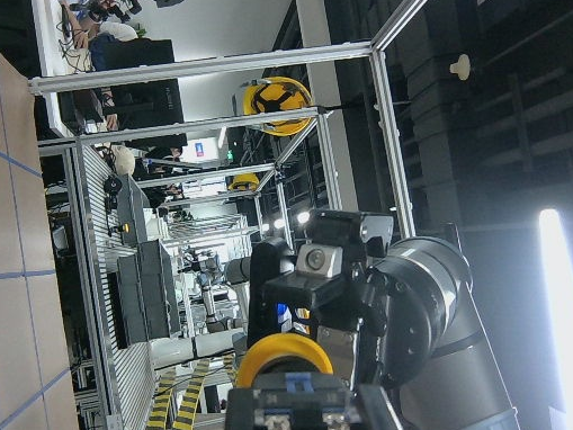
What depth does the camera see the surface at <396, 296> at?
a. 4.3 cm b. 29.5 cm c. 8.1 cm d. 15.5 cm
b
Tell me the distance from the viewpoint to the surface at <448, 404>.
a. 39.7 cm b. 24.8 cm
a
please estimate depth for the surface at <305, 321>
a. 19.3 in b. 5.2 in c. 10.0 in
c
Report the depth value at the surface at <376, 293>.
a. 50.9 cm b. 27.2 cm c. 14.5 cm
b
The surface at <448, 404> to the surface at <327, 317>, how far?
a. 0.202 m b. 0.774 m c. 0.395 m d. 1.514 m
a
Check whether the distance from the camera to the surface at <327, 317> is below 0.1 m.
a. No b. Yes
a
